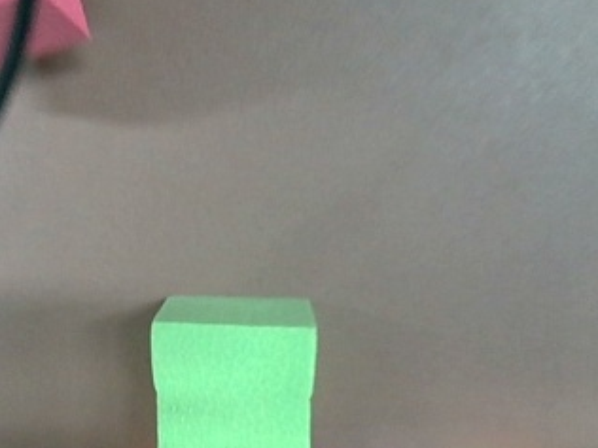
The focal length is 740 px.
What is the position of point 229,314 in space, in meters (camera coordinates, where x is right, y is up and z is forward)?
(-0.026, -0.035, 0.276)

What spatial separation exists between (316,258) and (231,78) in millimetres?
83

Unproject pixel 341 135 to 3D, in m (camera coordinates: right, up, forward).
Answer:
(0.017, 0.036, 0.310)

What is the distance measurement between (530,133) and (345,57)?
0.082 m

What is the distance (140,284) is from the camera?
1.028 ft

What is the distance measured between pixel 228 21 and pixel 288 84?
0.116ft

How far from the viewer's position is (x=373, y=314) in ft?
1.036

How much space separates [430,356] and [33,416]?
0.587ft

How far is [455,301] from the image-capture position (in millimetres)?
316

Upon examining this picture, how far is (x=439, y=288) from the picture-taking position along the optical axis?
0.315 m

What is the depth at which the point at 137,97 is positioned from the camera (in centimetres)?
30.8

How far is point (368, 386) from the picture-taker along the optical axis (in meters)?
0.318

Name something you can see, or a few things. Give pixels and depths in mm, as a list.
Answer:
- green block [235, 390]: 258 mm

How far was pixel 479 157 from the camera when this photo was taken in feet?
1.022

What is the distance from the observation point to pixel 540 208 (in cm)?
31.3
